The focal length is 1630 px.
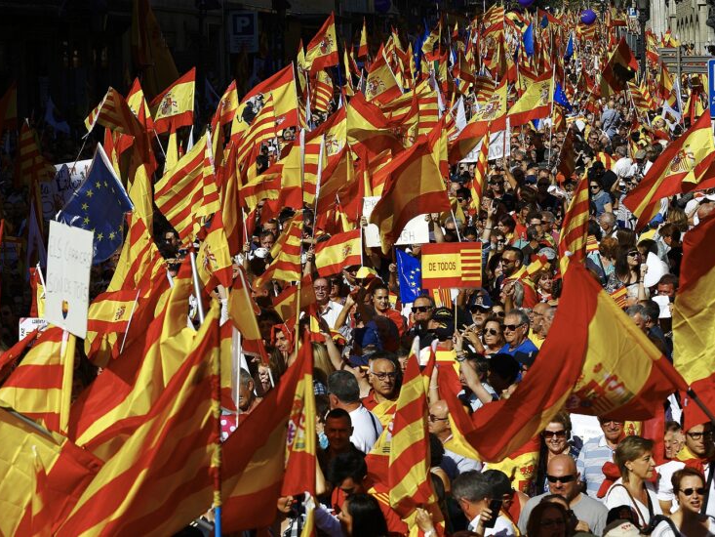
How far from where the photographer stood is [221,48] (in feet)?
160

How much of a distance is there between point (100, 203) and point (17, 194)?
6.31m

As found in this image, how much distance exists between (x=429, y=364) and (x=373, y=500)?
1972 mm

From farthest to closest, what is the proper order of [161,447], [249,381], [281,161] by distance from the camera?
[281,161] → [249,381] → [161,447]

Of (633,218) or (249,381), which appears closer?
(249,381)

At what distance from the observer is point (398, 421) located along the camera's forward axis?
7687mm

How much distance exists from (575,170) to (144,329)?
14443mm

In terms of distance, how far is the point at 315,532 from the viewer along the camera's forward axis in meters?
6.77

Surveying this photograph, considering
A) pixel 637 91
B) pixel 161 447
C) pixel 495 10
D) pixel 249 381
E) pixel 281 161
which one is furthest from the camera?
pixel 495 10

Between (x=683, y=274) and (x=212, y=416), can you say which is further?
(x=683, y=274)

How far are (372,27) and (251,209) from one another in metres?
51.2

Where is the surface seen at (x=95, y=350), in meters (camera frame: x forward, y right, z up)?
(10.81, -1.74, -0.54)

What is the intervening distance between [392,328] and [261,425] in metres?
5.35

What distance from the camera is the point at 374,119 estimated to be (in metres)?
17.2

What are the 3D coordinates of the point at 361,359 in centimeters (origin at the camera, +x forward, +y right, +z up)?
(1132, 3, -63)

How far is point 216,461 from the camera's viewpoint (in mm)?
6341

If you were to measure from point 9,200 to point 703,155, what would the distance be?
9.19 meters

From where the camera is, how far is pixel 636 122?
2862 centimetres

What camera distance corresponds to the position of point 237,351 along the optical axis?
8.20 m

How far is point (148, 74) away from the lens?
26.0 meters

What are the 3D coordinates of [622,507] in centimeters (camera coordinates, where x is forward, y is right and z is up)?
(746, 121, -109)

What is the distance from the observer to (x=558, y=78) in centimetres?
3400

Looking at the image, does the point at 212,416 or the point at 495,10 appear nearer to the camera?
the point at 212,416
